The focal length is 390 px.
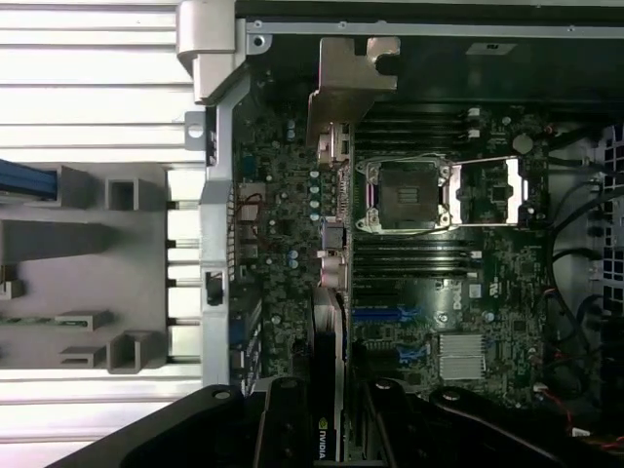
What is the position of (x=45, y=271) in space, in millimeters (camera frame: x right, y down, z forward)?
(-269, 33, 384)

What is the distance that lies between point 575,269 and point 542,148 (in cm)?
13.1

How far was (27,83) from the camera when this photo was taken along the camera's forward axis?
1.268 feet

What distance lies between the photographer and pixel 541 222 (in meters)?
0.378

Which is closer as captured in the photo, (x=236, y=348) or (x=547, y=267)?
(x=236, y=348)

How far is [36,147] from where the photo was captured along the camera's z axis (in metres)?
0.389

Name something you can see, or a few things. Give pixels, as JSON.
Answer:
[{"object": "silver bracket", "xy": [351, 88]}]

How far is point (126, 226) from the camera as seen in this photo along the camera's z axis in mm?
387

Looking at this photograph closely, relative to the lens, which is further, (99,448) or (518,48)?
(518,48)

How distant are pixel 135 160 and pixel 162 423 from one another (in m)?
0.359

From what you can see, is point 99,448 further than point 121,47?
No

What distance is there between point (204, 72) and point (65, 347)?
321 mm

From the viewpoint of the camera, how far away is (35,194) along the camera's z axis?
1.075 ft

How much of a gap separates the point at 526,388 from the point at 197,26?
1.401 ft

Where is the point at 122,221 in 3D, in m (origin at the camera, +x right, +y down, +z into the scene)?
(-0.191, -0.017, 0.387)

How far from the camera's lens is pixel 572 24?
0.748ft

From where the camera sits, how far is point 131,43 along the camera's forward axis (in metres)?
0.386

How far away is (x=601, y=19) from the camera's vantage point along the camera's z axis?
0.227m
